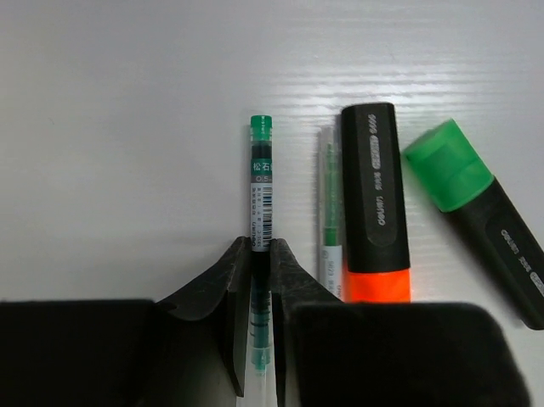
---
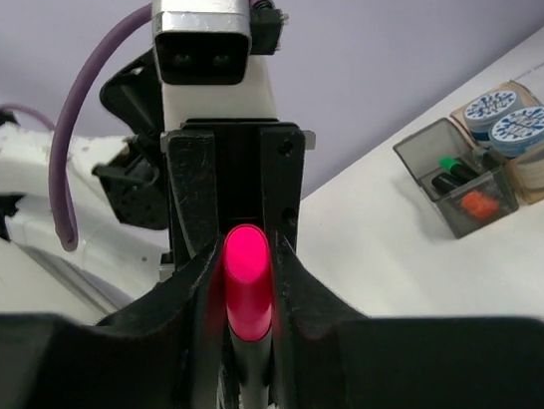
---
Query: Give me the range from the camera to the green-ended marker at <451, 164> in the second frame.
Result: 513 millimetres.
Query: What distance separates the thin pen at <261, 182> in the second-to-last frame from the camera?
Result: 145 millimetres.
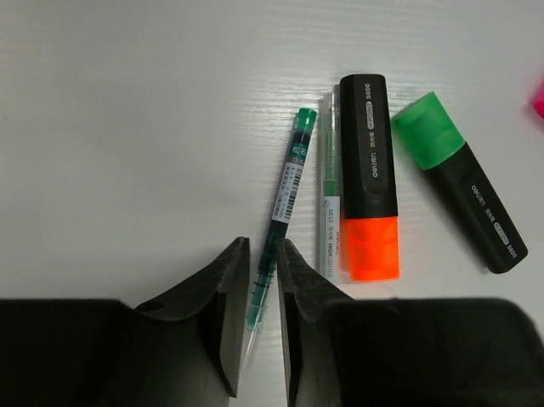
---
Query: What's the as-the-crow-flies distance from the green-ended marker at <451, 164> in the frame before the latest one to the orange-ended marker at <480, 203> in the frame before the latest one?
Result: 104 millimetres.
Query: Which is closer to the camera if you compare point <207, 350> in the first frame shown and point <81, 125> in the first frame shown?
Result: Point <207, 350> in the first frame shown.
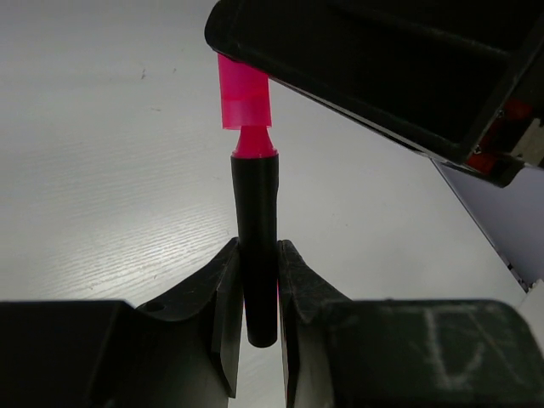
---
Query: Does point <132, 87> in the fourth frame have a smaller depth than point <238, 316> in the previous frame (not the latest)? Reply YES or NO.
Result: NO.
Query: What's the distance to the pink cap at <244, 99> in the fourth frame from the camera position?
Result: 109 millimetres.
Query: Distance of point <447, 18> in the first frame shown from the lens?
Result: 150 millimetres.
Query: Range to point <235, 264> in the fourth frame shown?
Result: 110 millimetres.
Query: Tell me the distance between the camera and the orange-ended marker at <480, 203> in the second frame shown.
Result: 423 millimetres.
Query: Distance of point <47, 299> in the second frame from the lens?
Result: 781 millimetres.
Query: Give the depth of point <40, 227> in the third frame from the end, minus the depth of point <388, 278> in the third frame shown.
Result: 251 millimetres.
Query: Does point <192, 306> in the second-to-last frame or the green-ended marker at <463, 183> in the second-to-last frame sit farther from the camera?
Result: The green-ended marker at <463, 183> in the second-to-last frame.
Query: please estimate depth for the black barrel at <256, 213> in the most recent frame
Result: 120 millimetres.
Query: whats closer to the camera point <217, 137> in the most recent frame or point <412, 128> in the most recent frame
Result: Point <412, 128> in the most recent frame.
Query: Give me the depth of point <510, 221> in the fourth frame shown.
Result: 600 millimetres.
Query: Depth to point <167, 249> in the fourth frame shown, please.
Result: 312 millimetres.
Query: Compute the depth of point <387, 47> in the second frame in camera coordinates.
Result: 677 millimetres.
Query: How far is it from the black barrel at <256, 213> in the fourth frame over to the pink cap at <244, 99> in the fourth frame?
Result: 39 millimetres.
